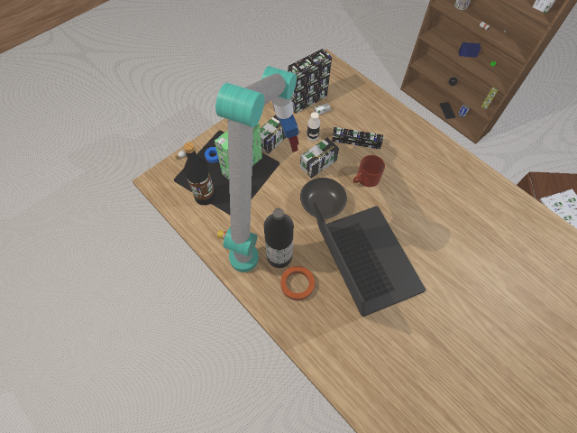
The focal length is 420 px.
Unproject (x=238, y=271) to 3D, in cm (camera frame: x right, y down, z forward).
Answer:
(-16.7, 18.6, 141.1)

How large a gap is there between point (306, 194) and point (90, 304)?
59.11 inches

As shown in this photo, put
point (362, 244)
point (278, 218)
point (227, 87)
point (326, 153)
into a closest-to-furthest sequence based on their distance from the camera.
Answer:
point (227, 87) → point (278, 218) → point (362, 244) → point (326, 153)

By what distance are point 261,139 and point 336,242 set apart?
484 mm

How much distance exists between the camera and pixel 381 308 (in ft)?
4.420

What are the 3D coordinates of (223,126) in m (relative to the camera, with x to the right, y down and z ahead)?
(-0.263, -0.362, 1.698)

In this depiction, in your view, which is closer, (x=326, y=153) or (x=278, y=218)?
(x=278, y=218)

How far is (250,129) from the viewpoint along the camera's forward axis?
94.2 centimetres

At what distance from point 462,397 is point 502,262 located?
472 mm

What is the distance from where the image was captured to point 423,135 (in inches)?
66.36

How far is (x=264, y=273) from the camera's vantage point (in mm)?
1409

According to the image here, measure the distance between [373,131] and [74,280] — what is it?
1834 mm

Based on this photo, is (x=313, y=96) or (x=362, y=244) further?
(x=313, y=96)

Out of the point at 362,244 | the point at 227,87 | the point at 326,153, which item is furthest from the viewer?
the point at 326,153

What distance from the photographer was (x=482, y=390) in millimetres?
1248

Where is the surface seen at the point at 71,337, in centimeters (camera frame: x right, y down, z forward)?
(-114.9, 64.3, 222.4)

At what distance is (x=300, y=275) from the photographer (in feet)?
4.617

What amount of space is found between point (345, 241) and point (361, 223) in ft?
0.306

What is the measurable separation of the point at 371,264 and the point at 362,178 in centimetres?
32.7

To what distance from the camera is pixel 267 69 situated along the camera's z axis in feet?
3.882

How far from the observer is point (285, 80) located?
3.832 feet

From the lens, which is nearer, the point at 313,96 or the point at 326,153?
the point at 326,153

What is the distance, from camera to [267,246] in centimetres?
130.8
